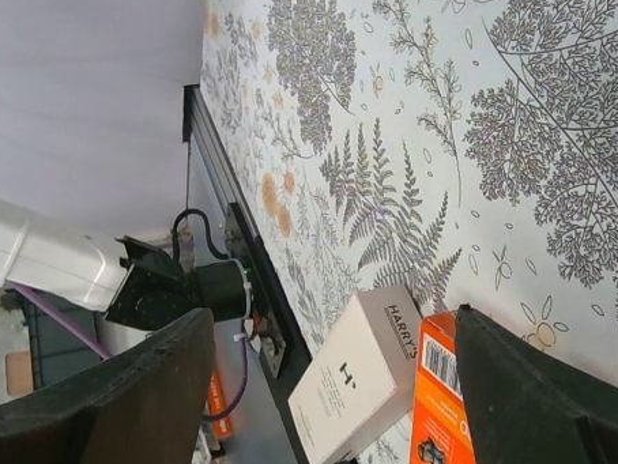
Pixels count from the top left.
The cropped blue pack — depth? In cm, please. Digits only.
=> can't see any cropped blue pack
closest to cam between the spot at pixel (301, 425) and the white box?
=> white box
